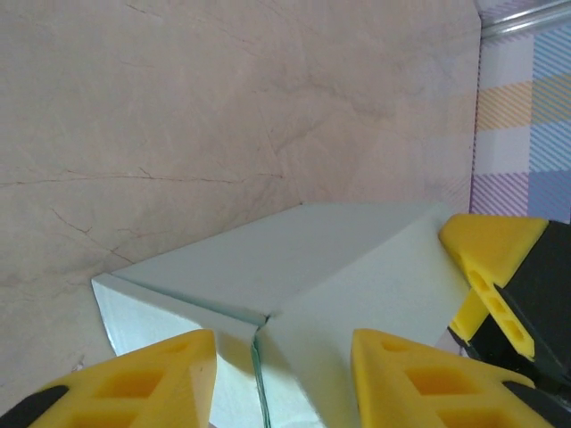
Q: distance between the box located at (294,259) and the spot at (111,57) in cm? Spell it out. Twelve centimetres
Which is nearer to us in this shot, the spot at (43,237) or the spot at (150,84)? The spot at (43,237)
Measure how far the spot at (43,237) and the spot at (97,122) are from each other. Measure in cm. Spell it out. Five centimetres
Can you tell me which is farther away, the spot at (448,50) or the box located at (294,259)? The spot at (448,50)
